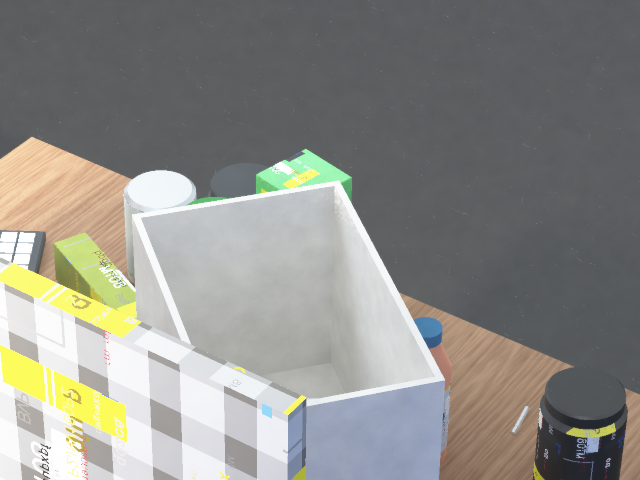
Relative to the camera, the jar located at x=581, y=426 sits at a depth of 2.0 metres.
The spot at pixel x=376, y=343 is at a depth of 2.0 metres.
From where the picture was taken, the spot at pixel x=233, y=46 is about 4.2 metres away.
